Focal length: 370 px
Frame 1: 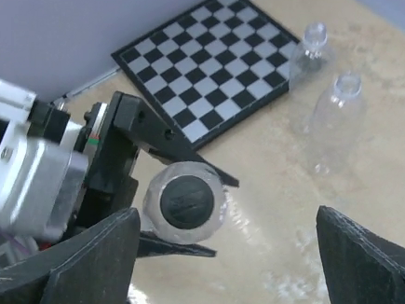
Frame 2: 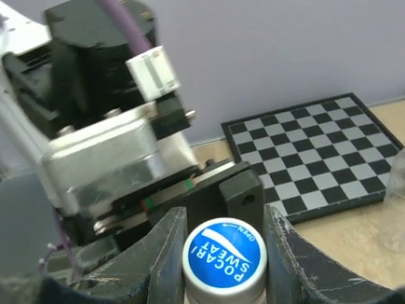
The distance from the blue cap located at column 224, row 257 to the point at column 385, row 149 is 649 mm.
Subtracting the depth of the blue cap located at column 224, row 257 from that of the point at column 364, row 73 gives 707 mm.
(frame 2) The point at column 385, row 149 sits 667 mm from the camera.
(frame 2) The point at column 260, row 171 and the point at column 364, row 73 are 372 mm apart.
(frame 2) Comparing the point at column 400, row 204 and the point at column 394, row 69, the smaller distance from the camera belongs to the point at column 400, row 204.
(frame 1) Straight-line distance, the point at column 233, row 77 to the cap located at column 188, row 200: 512 mm.
